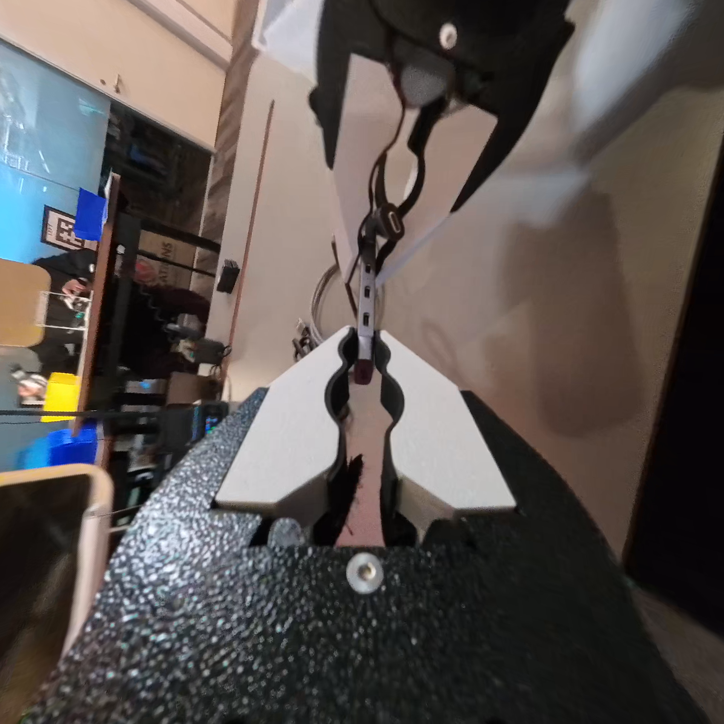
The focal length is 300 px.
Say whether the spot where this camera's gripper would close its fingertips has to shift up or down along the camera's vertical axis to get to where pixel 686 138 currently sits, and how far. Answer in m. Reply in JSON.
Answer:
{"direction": "up", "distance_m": 0.097}

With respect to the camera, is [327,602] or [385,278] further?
[385,278]

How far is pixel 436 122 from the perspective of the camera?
0.130 meters

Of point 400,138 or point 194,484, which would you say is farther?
point 400,138

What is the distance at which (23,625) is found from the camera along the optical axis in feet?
1.181

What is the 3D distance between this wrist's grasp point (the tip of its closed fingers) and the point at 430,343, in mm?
114

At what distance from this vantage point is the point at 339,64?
4.68 inches

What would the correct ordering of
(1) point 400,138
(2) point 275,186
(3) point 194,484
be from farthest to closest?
(2) point 275,186
(1) point 400,138
(3) point 194,484

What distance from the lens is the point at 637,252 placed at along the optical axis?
0.162m

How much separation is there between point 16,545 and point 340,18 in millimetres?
625

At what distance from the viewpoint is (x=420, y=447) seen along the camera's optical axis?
0.076 meters

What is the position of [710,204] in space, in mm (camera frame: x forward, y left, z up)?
(144, -165, 75)

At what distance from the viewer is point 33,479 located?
0.421 m

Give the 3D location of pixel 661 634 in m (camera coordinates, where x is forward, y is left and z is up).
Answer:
(0.141, -0.138, -0.126)

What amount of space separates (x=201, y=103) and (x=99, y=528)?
452.9 cm

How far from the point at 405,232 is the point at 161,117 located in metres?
4.439

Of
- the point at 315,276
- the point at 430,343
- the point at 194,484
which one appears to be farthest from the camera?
the point at 315,276

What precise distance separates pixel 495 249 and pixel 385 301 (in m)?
0.108

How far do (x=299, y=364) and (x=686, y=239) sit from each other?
0.196m

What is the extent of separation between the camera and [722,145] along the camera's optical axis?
14.4cm

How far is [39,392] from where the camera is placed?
77.85 inches

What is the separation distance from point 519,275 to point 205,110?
15.232ft

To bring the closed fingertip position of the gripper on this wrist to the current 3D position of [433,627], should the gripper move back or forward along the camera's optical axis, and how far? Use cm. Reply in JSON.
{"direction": "back", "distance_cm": 10.8}

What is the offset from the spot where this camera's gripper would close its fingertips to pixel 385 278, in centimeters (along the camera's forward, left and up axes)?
(3.2, -1.4, 3.5)

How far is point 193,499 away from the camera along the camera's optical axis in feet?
0.210

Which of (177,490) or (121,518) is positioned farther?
(121,518)

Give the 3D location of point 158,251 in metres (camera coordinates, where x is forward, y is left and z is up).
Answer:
(3.451, 2.307, 1.257)
